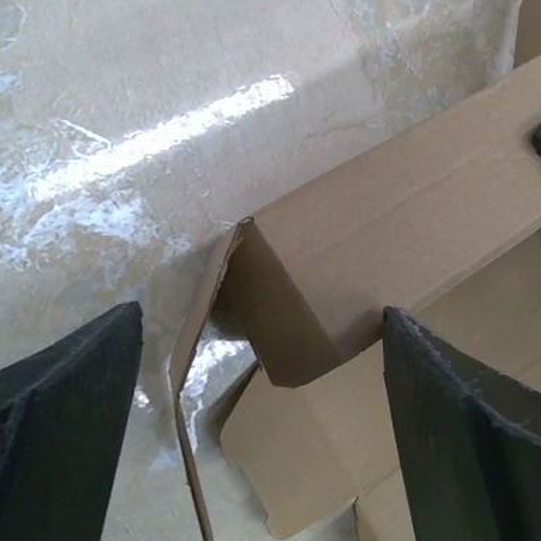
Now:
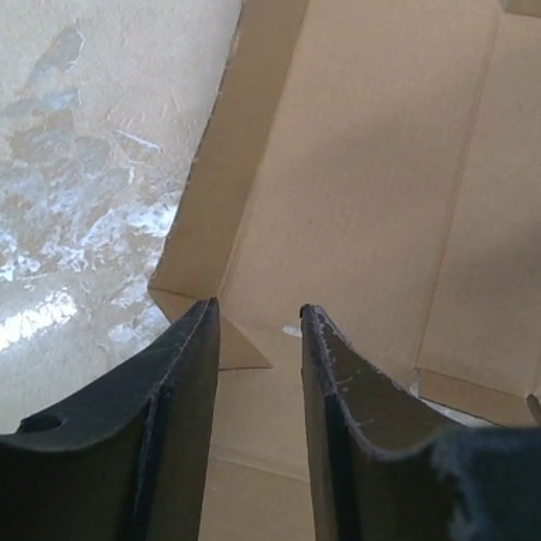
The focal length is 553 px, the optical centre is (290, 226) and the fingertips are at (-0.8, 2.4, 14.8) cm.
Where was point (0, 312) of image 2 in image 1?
out of view
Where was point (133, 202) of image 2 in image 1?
[81, 199]
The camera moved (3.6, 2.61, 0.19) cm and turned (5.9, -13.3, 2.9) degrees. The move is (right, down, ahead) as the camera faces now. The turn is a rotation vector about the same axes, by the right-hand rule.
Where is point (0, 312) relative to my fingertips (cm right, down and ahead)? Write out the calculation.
Same point in image 1: out of view, so can't triangulate
Estimated depth: about 22.4 cm
Right of the camera: about -11.9 cm
Down from the camera: about 3.5 cm
From the fingertips = (right, down, depth) - fingertips = (-11.9, 3.5, 22.4) - (-0.8, 2.4, 14.8) = (-11.1, 1.1, 7.6) cm
Would closing now pinch that exact spot? no
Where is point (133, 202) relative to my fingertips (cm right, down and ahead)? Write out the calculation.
Same point in image 1: (81, 199)
Lens distortion: small
With the camera's turn undone = (81, 199) rotated by (-5.9, 13.3, -2.9) degrees = (218, 263)
Parallax in x = 218 - 133 = 85 px
Pixels from centre = 218 - 290 = -72 px
Depth = (focal length * move right - pixels from centre * move ahead) / parallax = (553 * 3.6 - (-72) * 0.19) / 85 = (1990.8 - (-13.68)) / 85 = 2004.48 / 85 = 23.6 cm
Right of the camera = (x - centre x) * depth / focal length = (133 - 290) * 23.6 / 553 = -6.7 cm
Down from the camera = (y - centre y) * depth / focal length = (202 - 226) * 23.6 / 553 = -1.0 cm
From the fingertips = (right, down, depth) - fingertips = (-6.7, -1.0, 23.6) - (-0.8, 2.4, 14.8) = (-5.9, -3.4, 8.8) cm
Would closing now pinch that exact spot? no
